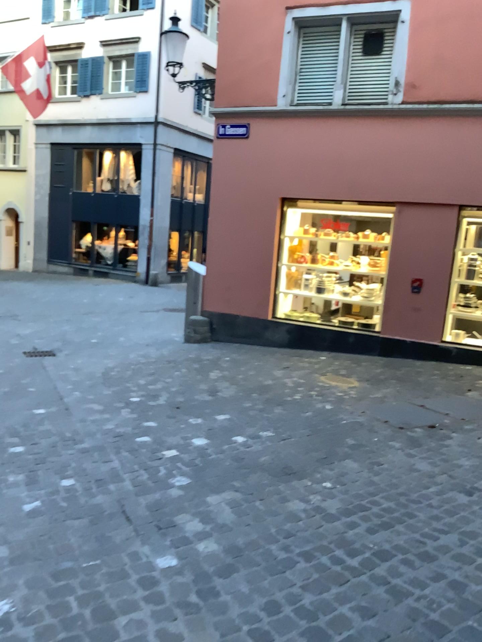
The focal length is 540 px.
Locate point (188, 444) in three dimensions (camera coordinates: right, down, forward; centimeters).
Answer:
(-36, 92, 380)

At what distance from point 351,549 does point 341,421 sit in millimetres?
1903

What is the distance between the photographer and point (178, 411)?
15.1 ft

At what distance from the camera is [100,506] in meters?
2.81

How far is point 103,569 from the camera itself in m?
2.22

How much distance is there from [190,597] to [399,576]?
87 cm

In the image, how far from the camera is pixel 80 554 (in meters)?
2.33

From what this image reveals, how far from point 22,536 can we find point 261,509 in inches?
46.0

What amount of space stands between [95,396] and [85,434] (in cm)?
107

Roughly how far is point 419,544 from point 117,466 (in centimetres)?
181

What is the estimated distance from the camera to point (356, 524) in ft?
8.82

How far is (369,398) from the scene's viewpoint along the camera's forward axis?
4.91 meters

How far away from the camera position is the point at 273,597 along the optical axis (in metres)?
2.07

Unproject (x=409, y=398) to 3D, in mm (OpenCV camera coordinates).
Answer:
(1530, 768, 4871)

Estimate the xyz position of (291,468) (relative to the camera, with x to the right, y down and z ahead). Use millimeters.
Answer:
(323, 979, 3398)

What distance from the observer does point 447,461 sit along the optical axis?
139 inches

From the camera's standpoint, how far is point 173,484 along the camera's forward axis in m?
3.14
